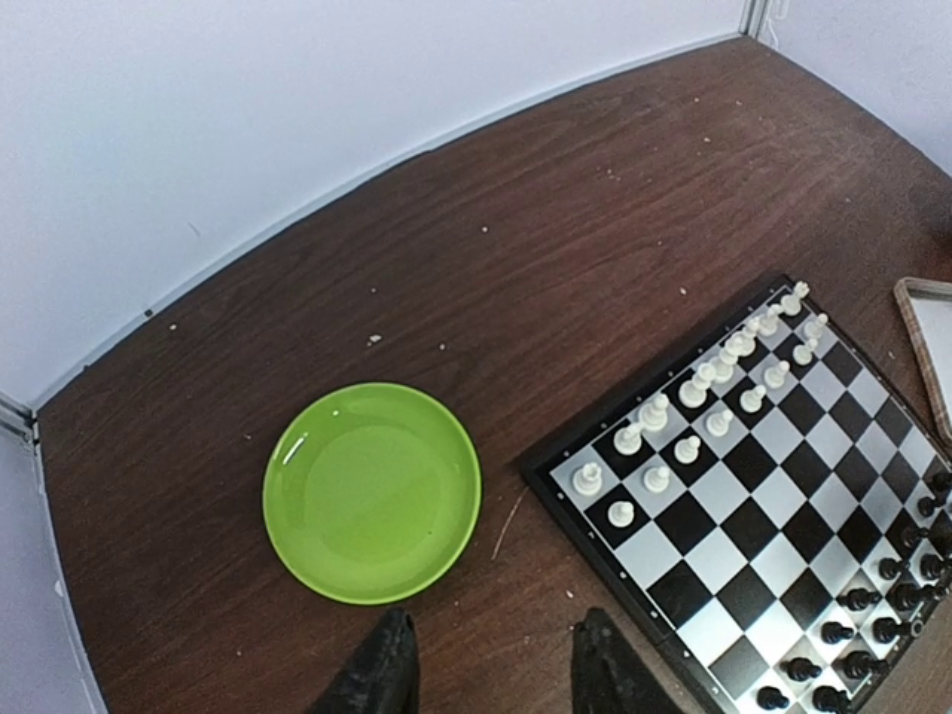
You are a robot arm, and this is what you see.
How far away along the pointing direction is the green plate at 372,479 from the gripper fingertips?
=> ~20.7 cm
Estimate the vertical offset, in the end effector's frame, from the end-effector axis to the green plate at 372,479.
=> Down: 11.6 cm
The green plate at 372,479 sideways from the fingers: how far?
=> Left: 8.3 cm
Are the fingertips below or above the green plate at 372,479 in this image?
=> Below
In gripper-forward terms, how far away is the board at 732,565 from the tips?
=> ~13.8 cm
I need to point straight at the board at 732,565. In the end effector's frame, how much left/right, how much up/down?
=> Right: 15.0 cm, down: 13.7 cm
